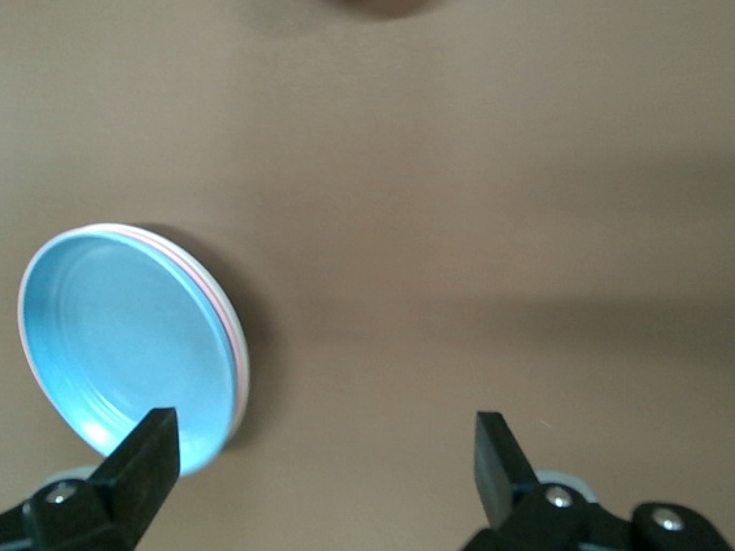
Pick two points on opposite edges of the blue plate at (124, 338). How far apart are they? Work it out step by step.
True span ≈ 18.8 cm
Edges: (45, 245), (213, 456)
Apparent span = sqrt((213 - 45)^2 + (456 - 245)^2) = 270 px
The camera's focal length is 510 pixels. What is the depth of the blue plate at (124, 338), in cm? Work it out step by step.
Distance from the camera = focal length * true span / apparent span = 510 * 18.8 / 270 = 35.5 cm
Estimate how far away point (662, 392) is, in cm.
28.8
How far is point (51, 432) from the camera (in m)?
0.480
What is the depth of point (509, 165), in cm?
28.2
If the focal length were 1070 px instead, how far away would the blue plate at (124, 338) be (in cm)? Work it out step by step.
Distance from the camera = focal length * true span / apparent span = 1070 * 18.8 / 270 = 74.5 cm
